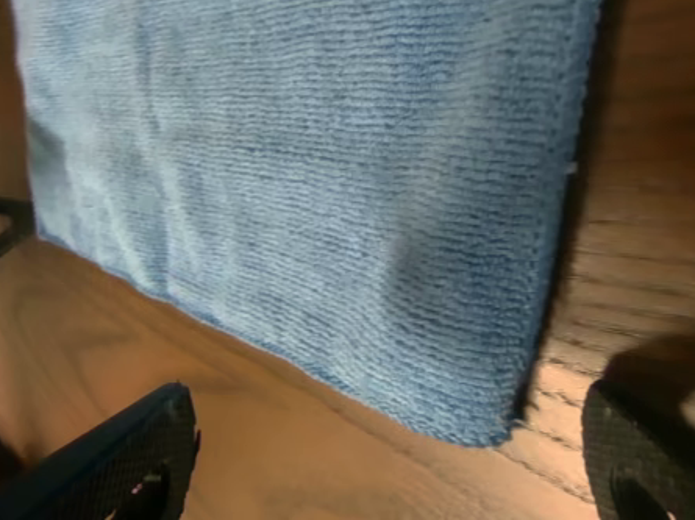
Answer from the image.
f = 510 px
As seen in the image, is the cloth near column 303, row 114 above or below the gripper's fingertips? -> Above
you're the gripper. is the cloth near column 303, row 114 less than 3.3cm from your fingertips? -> No
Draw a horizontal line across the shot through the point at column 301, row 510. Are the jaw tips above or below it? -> Above
